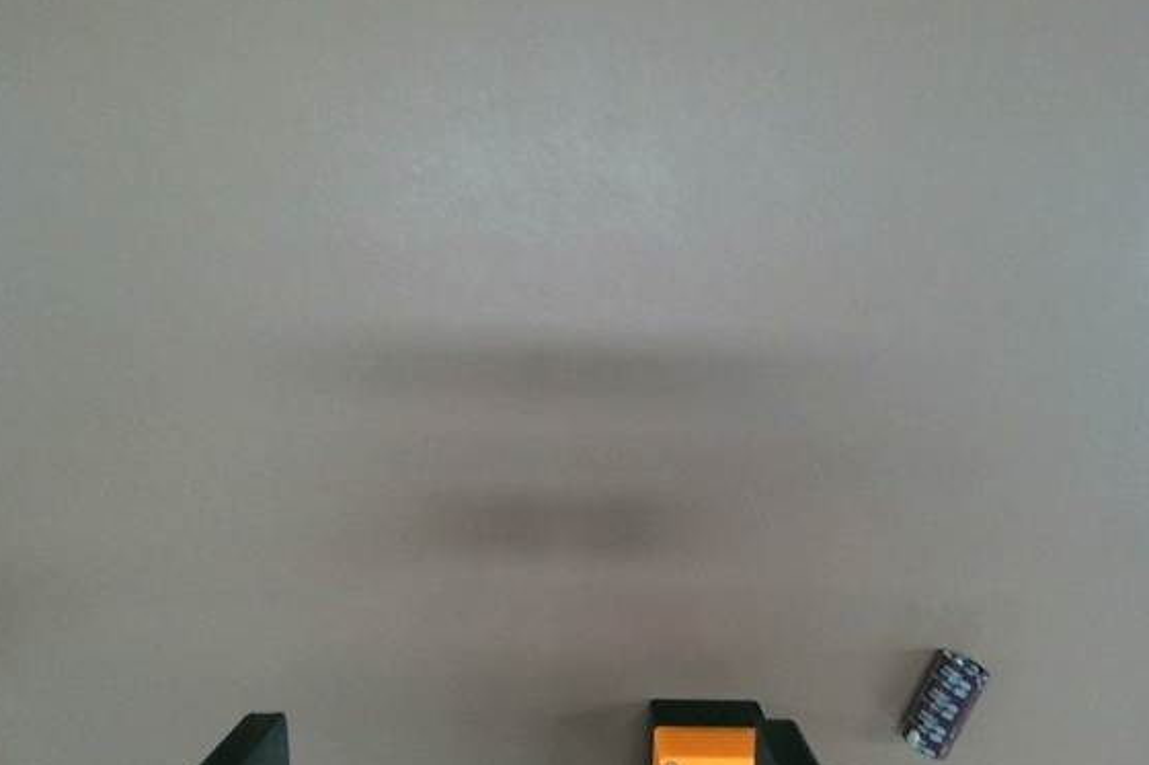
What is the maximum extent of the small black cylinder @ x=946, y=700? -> It measures roughly 0.065 m.
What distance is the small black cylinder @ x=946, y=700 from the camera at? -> About 0.484 m from the camera.
